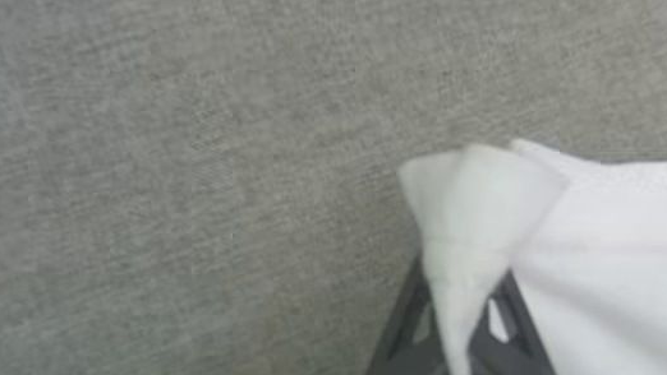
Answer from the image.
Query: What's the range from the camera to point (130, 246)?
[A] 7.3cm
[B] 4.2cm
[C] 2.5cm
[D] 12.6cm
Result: D
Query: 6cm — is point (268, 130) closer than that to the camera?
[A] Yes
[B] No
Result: B
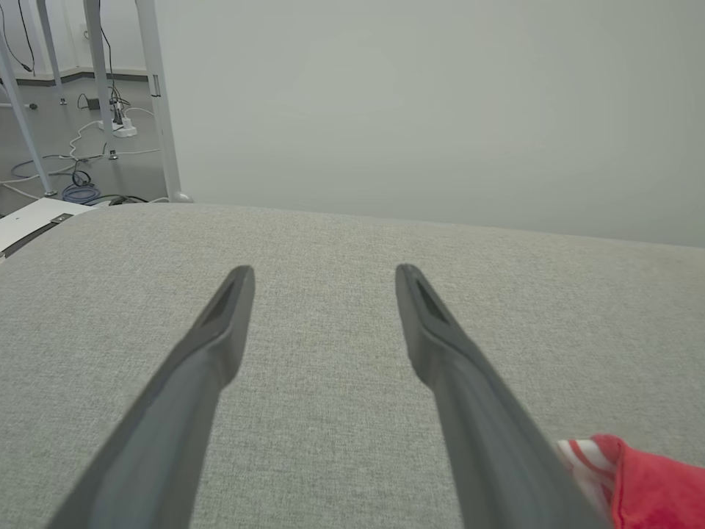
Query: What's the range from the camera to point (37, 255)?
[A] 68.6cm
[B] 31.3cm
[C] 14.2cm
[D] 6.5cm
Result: B
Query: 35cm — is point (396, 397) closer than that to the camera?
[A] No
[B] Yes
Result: B
